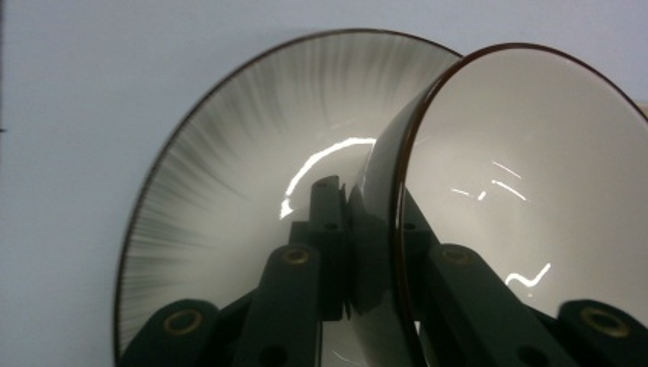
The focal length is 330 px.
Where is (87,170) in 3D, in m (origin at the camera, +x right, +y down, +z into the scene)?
(-0.084, -0.005, 0.117)

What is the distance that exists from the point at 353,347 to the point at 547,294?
0.336 feet

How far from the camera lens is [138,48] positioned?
13.1cm

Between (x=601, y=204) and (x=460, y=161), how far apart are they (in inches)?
2.38

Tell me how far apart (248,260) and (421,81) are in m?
0.102

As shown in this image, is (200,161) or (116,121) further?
(116,121)

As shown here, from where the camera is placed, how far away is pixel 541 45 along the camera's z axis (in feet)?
0.700

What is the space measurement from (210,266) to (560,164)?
0.484 ft

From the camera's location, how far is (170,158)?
0.091 meters

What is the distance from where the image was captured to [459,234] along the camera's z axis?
151 millimetres

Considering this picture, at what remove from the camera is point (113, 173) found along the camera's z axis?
4.70 inches

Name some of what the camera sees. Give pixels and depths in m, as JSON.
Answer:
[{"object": "bowl", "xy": [526, 190], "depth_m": 0.154}, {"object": "streaked plate", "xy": [231, 175], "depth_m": 0.114}]

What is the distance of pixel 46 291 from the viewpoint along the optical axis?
0.106 m

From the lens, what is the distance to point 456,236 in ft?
0.494

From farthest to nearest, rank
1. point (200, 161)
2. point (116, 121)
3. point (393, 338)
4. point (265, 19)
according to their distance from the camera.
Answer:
point (265, 19) → point (116, 121) → point (200, 161) → point (393, 338)

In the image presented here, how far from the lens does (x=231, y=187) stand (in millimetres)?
115

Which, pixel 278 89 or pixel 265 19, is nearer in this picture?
pixel 278 89

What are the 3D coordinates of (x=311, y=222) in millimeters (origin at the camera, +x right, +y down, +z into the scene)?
(-3, 10, 83)
